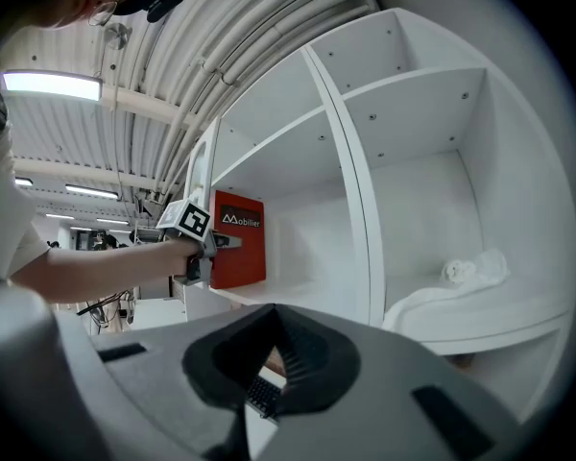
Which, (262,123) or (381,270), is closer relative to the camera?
(381,270)

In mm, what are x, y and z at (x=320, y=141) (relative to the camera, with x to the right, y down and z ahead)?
(66, -180, 268)

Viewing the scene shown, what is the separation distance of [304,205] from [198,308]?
648 millimetres

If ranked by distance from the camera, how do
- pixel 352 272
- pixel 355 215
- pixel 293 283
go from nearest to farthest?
1. pixel 355 215
2. pixel 352 272
3. pixel 293 283

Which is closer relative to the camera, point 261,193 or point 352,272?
point 352,272

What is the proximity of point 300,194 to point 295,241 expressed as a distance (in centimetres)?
16.3

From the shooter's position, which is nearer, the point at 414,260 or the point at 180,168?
the point at 414,260

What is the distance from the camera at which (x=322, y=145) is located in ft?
0.918

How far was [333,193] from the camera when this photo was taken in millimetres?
422

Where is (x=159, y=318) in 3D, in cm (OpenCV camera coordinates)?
(-120.3, 82.6, 94.9)

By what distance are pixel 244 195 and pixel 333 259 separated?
1.215ft

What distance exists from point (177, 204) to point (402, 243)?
1.660ft

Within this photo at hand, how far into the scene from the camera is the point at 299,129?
0.235 meters

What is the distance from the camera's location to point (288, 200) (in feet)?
1.716

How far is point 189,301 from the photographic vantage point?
0.524 meters

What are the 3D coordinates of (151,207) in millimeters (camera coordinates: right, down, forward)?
(-3054, -533, 2485)

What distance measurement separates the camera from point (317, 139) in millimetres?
263

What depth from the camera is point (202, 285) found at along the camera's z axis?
0.354 metres

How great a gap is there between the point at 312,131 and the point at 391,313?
30.1 centimetres

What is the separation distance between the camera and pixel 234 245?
34.5 centimetres

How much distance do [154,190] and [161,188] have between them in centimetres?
15.2

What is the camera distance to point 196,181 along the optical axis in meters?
0.538

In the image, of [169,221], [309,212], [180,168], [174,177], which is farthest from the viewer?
[174,177]
